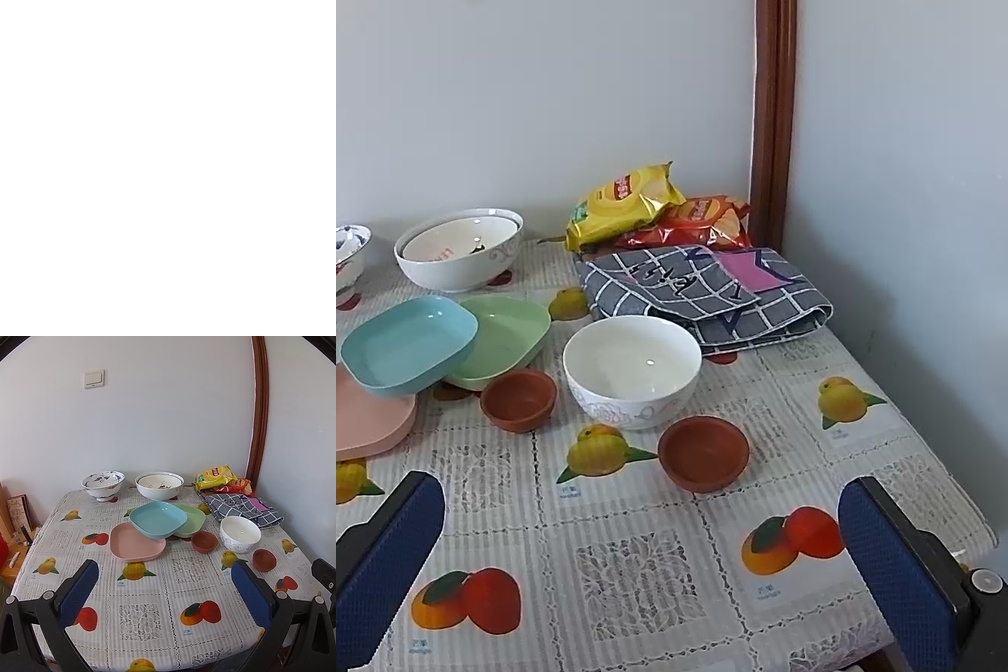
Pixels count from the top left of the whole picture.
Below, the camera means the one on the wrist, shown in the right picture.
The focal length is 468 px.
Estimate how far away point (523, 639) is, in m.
0.261
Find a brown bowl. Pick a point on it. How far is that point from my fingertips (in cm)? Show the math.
Where the fingertips would meet: pixel (645, 474), depth ≈ 12.9 cm
Brown bowl: pixel (702, 454), depth ≈ 37.1 cm
Forward = object depth − fingertip depth = 37.1 − 12.9 = 24.2 cm
Right of the fingertips ≈ 4.9 cm
Down from the fingertips ≈ 5.2 cm
Distance = √(forward² + right² + down²) = √(24.2² + 4.9² + 5.2²) = 25.2 cm
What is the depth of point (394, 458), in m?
0.383
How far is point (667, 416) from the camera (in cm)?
39.0
